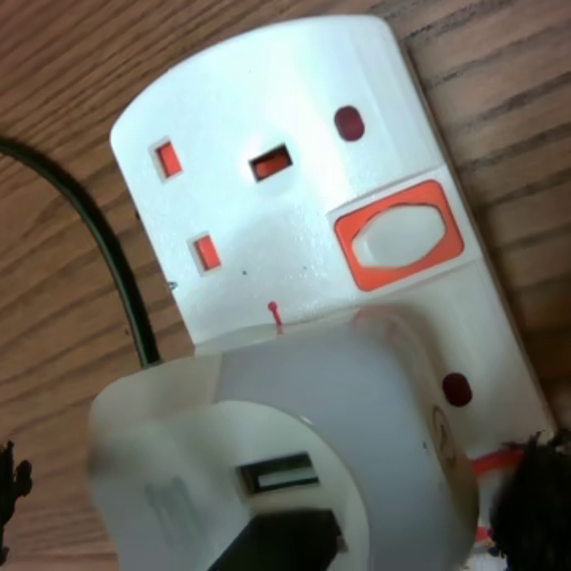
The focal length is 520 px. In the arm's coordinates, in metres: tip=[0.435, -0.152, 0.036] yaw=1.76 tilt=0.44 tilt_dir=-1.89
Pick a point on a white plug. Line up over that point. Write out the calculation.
White plug: at (286, 429)
Spot straight below the gripper: (263, 471)
Error right in the image ≈ 0.009 m
Error up in the image ≈ 0.018 m
Image right, in the arm's axes = (cos(yaw), sin(yaw)) = (cos(1.76), sin(1.76)) = (-0.188, 0.982)
Image up, in the arm's axes = (-sin(yaw), cos(yaw)) = (-0.982, -0.188)
Move = error right × image right + error up × image up = 0.009 × (-0.188, 0.982) + 0.018 × (-0.982, -0.188) = (-0.019, 0.005) m
Target = tip + move = (0.435, -0.152) + (-0.019, 0.005) = (0.416, -0.147) m
Distance to move = √((-0.019)² + 0.005²) = 0.01965 m
Lined up before the move (within 0.02 m)? 0.01965 < 0.02, so yes
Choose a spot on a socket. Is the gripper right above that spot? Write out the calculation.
Socket: at (286, 189)
Spot straight below the gripper: (263, 471)
Error right in the image ≈ -0.004 m
Error up in the image ≈ 0.051 m
Image right, in the arm's axes = (cos(yaw), sin(yaw)) = (cos(1.76), sin(1.76)) = (-0.188, 0.982)
Image up, in the arm's axes = (-sin(yaw), cos(yaw)) = (-0.982, -0.188)
Move = error right × image right + error up × image up = -0.004 × (-0.188, 0.982) + 0.051 × (-0.982, -0.188) = (-0.049, -0.014) m
Target = tip + move = (0.435, -0.152) + (-0.049, -0.014) = (0.386, -0.166) m
Distance to move = √((-0.049)² + (-0.014)²) = 0.051 m
Lined up (within 0.02 m)? 0.051 ≥ 0.02, so no
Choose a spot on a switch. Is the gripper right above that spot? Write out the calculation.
Switch: at (398, 238)
Spot straight below the gripper: (263, 471)
Error right in the image ≈ 0.019 m
Error up in the image ≈ 0.041 m
Image right, in the arm's axes = (cos(yaw), sin(yaw)) = (cos(1.76), sin(1.76)) = (-0.188, 0.982)
Image up, in the arm's axes = (-sin(yaw), cos(yaw)) = (-0.982, -0.188)
Move = error right × image right + error up × image up = 0.019 × (-0.188, 0.982) + 0.041 × (-0.982, -0.188) = (-0.044, 0.011) m
Target = tip + move = (0.435, -0.152) + (-0.044, 0.011) = (0.391, -0.141) m
Distance to move = √((-0.044)² + 0.011²) = 0.045 m
Lined up (within 0.02 m)? 0.045 ≥ 0.02, so no
